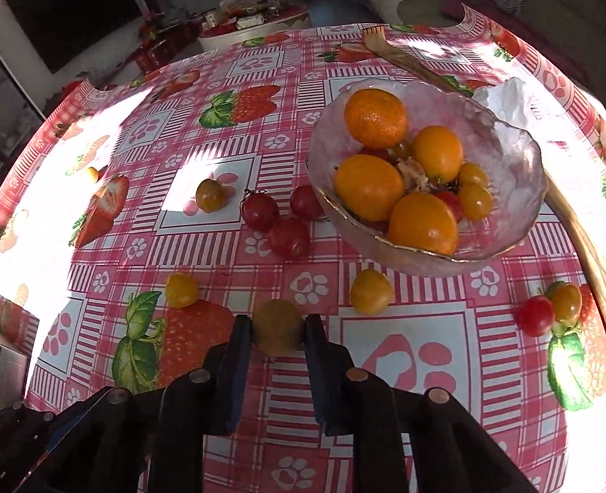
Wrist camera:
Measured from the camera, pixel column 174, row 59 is 89 inches away.
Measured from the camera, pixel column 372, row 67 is 10 inches away.
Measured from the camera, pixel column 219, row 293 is 6 inches away.
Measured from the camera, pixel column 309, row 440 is 4 inches away.
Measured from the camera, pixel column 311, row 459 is 4 inches away.
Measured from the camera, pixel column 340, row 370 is 3 inches away.
